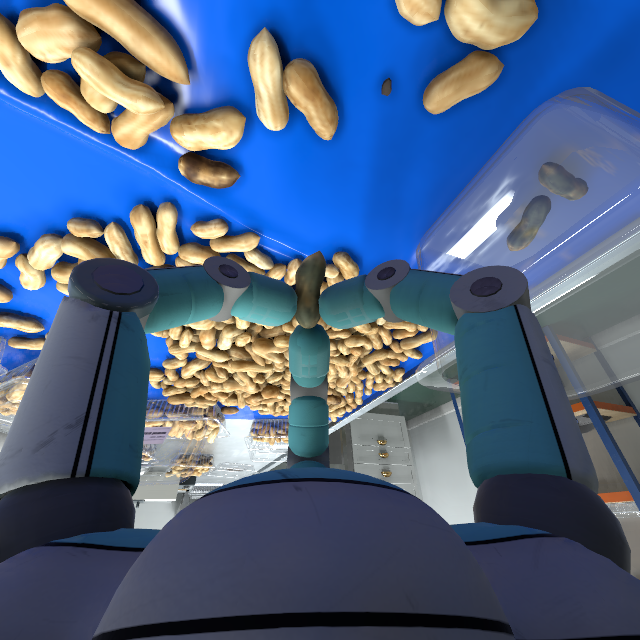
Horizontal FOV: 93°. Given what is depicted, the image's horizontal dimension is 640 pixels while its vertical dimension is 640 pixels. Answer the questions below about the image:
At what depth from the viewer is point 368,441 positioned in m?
2.60

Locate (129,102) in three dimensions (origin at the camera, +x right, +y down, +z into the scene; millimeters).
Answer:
(-87, -99, 138)

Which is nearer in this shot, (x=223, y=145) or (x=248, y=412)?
(x=223, y=145)

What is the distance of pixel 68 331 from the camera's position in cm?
7.1

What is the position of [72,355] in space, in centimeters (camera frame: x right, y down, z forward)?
(-5.5, 0.8, 6.7)

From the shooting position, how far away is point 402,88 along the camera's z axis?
0.16m

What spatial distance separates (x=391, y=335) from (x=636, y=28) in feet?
0.89

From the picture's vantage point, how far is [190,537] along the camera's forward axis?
2.8 centimetres

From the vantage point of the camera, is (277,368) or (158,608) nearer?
(158,608)

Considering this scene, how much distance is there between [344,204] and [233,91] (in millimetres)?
94

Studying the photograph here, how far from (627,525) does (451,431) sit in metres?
1.34

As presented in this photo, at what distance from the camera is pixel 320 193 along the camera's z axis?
21.1 centimetres

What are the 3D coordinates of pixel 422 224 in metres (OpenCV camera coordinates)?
(0.080, -0.075, 0.236)

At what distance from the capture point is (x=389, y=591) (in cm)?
2.3

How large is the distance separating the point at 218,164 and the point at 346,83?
85 millimetres

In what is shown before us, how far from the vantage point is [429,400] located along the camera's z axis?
2995mm

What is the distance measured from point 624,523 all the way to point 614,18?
2.60 m

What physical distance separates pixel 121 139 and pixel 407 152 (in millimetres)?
165

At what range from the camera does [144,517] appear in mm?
2214

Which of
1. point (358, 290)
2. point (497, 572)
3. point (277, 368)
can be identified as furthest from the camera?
point (277, 368)

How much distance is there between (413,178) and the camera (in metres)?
0.20

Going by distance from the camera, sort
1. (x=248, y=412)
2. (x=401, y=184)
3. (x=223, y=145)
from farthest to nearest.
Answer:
(x=248, y=412), (x=401, y=184), (x=223, y=145)

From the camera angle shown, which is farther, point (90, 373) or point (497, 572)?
point (90, 373)
